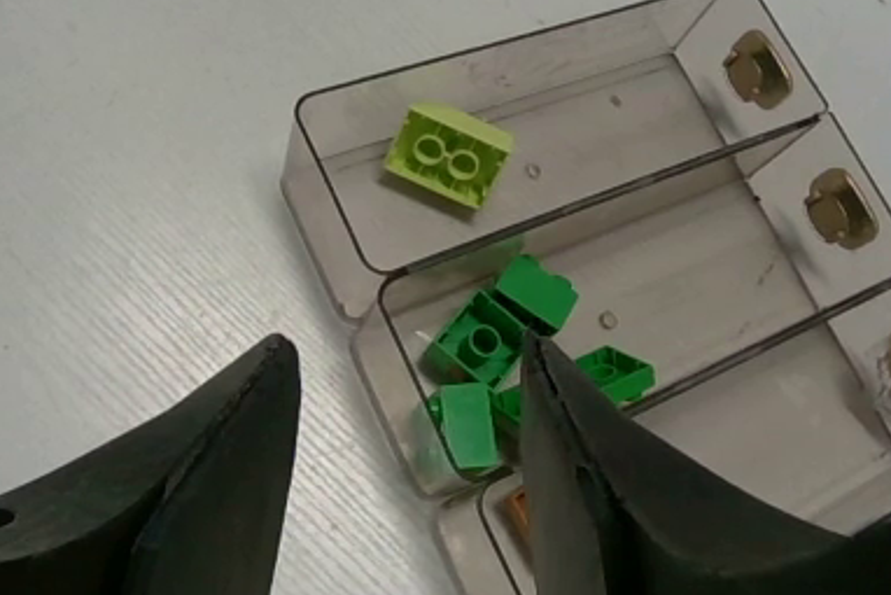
In the displayed image, does the yellow-green lego at (448, 150) lie down or up relative to the dark green lego at (542, 299)? Answer: up
Keeping the gripper fixed, which way in the image must the dark green lego at (542, 299) be moved to line up with it: left or right? Answer: left
